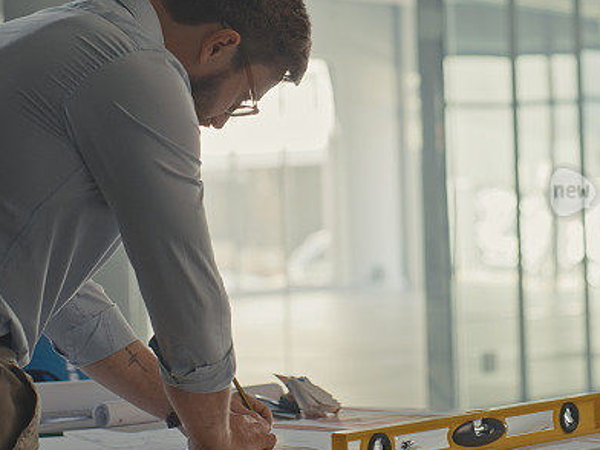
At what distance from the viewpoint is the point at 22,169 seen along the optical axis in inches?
54.9

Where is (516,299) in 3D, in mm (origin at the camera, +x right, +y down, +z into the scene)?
(1128, 386, 6492)

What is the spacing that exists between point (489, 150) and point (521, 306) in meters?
0.83

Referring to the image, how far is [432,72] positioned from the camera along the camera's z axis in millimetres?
6561

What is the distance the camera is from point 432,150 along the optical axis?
6588mm

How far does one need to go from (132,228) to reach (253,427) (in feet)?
1.41

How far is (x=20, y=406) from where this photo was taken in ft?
4.79

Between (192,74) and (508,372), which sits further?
(508,372)

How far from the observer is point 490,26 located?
650 cm

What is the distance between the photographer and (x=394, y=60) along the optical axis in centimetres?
809

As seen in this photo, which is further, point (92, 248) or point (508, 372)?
point (508, 372)

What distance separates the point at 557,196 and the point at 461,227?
0.52 metres

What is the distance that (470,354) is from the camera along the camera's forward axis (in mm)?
6554

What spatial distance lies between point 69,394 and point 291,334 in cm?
585

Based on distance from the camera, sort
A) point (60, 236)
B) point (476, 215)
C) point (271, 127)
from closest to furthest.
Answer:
1. point (60, 236)
2. point (476, 215)
3. point (271, 127)

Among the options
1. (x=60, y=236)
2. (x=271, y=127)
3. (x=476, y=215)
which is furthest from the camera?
(x=271, y=127)

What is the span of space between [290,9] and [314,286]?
6.66 m

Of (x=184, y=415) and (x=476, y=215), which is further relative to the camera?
(x=476, y=215)

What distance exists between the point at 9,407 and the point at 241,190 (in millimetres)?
6399

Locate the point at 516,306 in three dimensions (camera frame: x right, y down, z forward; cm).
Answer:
(113, 43, 650)

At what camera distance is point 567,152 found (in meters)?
6.45

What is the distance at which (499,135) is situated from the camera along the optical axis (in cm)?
647

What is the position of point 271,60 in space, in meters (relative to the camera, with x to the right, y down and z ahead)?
(-0.04, -0.21, 1.59)
